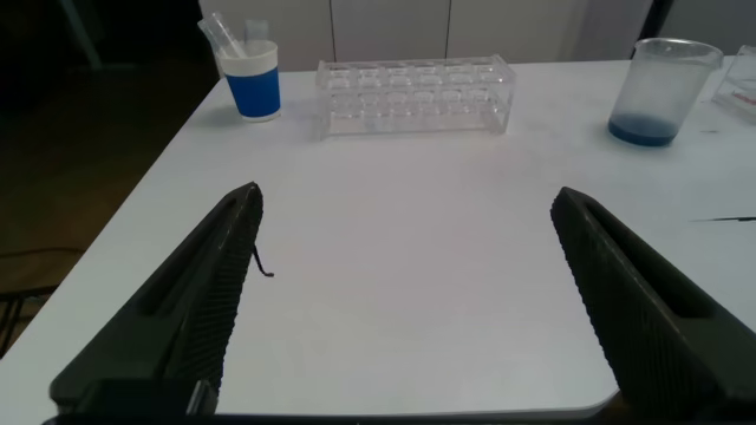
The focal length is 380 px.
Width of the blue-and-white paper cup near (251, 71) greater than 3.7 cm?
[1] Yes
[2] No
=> 1
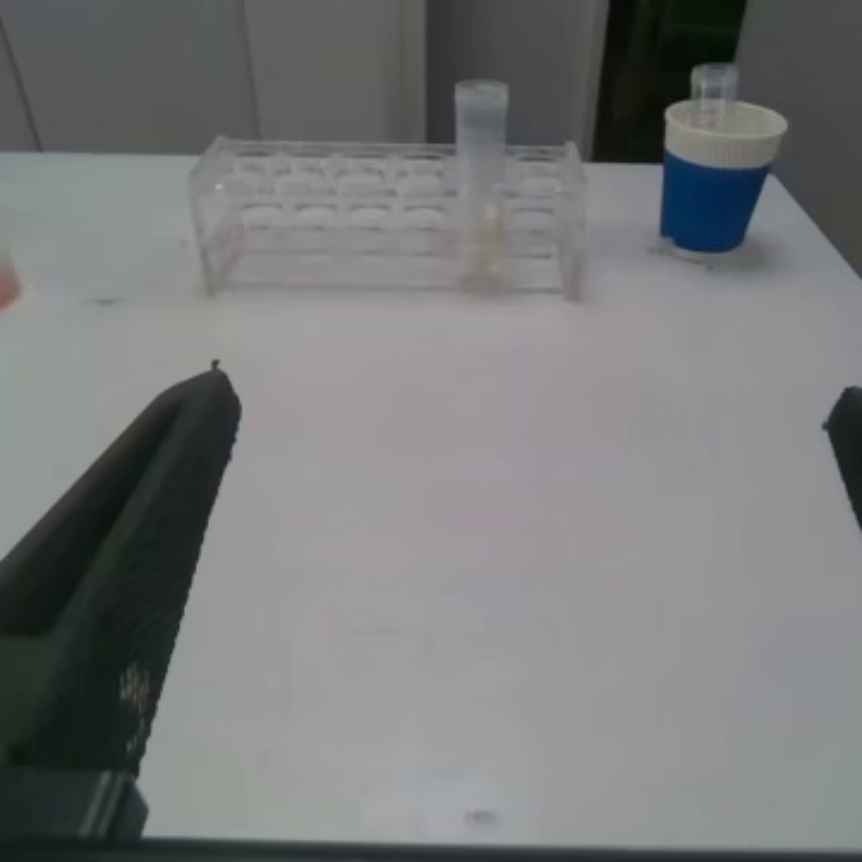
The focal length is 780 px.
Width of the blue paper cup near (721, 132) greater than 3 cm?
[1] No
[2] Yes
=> 2
